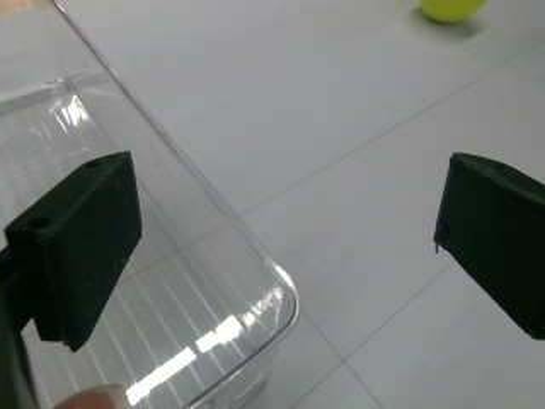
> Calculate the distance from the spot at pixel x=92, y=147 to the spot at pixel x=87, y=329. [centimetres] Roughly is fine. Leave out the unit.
18
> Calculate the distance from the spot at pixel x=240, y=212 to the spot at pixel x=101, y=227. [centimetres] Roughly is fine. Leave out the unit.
13
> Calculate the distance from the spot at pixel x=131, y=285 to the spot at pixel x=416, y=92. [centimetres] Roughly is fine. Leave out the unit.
25
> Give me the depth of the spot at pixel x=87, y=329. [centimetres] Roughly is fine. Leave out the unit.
8
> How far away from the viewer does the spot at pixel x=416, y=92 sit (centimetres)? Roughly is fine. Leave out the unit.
30
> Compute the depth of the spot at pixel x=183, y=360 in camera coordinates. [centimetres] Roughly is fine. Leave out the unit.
16
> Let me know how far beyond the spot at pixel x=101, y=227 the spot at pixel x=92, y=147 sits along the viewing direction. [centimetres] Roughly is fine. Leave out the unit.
14
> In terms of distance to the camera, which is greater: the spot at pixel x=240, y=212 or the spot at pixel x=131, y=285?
spot at pixel x=240, y=212
